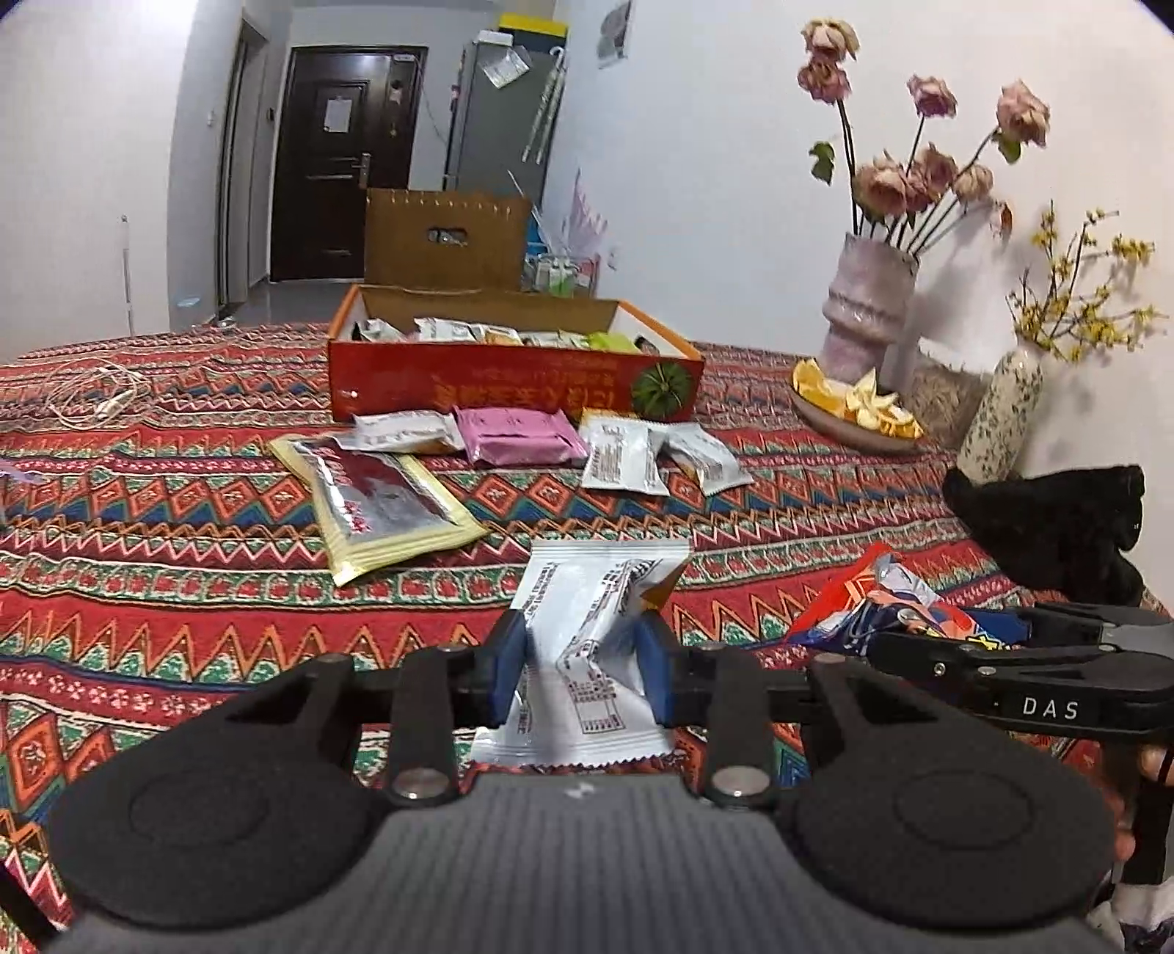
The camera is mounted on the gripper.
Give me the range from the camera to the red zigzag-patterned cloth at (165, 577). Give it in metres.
0.231 metres.

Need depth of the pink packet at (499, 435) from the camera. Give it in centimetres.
39.1 centimetres.

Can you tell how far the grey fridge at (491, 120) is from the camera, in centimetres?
246.5 centimetres.

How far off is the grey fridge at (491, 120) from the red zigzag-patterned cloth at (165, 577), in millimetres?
3043 millimetres.

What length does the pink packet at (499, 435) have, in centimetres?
8.8 centimetres.

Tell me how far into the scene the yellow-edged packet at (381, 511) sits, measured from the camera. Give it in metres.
0.304 metres.

